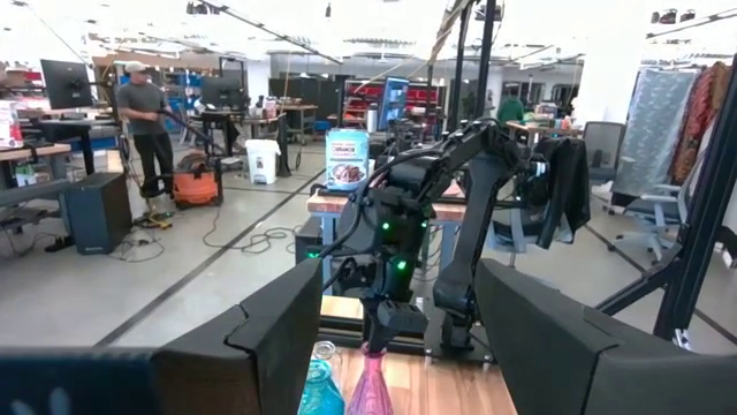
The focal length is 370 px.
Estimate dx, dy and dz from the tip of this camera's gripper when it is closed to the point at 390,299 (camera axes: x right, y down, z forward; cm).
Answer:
(1.5, 9.2, 36.0)

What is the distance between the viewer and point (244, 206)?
14.454ft

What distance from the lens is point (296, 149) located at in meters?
6.25

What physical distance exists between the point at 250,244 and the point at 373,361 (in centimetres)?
308.8

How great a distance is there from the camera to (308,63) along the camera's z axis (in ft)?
17.92

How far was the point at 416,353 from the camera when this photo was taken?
72.2cm

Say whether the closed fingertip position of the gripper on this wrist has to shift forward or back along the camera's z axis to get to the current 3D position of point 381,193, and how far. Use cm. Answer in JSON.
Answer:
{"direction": "forward", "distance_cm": 33.2}

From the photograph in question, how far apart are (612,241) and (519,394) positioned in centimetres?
433.6

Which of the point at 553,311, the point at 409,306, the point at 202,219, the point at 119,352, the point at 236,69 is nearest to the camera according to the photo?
the point at 119,352

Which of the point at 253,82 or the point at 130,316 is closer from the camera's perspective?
the point at 130,316

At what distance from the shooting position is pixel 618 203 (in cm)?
468.7

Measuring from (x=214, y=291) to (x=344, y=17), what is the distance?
401.4 centimetres

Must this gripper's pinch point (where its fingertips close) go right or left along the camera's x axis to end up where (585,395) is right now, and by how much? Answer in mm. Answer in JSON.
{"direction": "right", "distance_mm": 26}

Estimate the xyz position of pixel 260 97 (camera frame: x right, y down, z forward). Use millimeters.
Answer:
(-1609, -1656, 5449)

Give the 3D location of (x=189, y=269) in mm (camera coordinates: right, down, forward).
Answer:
(-1416, 456, 2901)

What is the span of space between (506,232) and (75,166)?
3.88 m

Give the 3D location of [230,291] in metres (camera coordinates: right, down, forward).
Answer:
(-0.978, 0.561, 2.601)

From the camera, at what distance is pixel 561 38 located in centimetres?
506.5

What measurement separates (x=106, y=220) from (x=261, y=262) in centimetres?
132.0

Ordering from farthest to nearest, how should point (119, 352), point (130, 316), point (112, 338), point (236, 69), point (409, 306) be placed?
point (236, 69) > point (130, 316) > point (112, 338) > point (409, 306) > point (119, 352)

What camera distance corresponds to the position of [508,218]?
2.35m

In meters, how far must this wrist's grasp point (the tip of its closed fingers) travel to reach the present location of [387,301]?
0.36

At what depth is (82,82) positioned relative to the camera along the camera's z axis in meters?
3.55

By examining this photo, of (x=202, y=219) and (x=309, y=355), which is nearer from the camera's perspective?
(x=309, y=355)

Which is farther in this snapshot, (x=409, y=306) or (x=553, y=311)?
(x=409, y=306)

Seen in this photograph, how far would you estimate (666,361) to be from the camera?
0.157 ft

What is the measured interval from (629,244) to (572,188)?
1910 mm
